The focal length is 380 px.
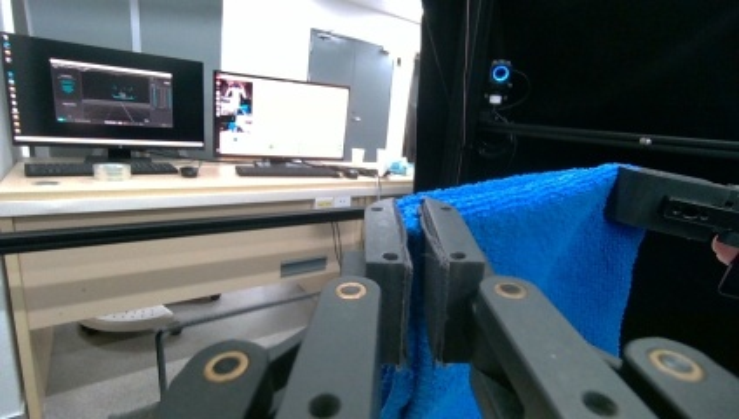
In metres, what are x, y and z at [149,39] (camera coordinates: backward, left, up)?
(-1.583, 0.932, 0.718)

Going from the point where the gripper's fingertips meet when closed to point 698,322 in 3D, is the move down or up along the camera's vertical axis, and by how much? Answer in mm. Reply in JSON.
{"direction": "down", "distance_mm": 296}

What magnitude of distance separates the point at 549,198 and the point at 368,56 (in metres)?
5.219

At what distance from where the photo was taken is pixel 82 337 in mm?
1574

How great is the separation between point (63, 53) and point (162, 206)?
66.4 cm

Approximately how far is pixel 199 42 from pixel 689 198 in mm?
1928

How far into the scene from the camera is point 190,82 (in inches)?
59.67

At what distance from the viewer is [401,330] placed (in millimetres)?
81

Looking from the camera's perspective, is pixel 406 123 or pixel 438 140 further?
pixel 406 123

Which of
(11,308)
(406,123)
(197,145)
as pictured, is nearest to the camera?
(11,308)

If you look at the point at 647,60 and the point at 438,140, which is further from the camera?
the point at 438,140

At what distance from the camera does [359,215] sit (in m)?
1.272

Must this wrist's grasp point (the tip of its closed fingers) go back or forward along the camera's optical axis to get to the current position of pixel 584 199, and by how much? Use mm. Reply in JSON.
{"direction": "forward", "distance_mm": 50}

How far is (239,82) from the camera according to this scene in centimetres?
157.1

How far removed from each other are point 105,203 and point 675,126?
5.275 feet

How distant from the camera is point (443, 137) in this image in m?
1.454

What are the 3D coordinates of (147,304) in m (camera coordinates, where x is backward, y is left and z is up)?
(-1.278, 0.757, -0.322)

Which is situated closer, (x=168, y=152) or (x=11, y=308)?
(x=11, y=308)

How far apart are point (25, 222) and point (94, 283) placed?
26.3cm

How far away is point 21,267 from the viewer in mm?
1066

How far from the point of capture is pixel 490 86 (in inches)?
55.75

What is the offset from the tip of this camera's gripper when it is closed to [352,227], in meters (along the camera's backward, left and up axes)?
(-1.561, 0.085, -0.072)

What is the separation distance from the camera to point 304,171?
1655mm

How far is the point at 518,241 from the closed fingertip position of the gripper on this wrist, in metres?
0.055

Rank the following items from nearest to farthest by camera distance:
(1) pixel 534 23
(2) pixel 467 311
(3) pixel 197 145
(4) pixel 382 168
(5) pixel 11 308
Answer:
(2) pixel 467 311 → (5) pixel 11 308 → (1) pixel 534 23 → (3) pixel 197 145 → (4) pixel 382 168

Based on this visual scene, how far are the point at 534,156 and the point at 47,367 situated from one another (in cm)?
193.9

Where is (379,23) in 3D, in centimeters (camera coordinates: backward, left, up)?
(-478.0, -11.4, 235.8)
